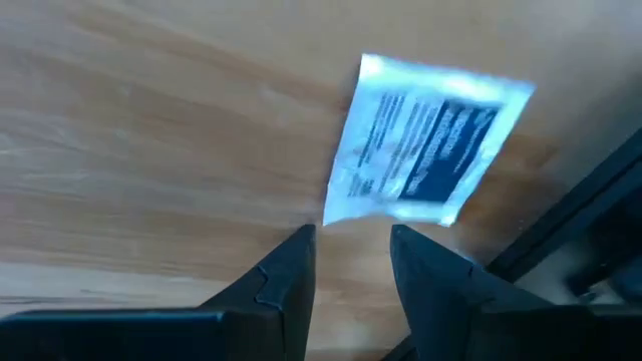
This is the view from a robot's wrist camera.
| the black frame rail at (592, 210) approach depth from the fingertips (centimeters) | 2.4 |
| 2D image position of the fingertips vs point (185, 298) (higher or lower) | higher |
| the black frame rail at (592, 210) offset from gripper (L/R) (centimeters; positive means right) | +9.8 |
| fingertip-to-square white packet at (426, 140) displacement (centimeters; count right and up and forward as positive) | (+2.2, +3.0, +0.8) |
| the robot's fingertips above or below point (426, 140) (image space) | below |
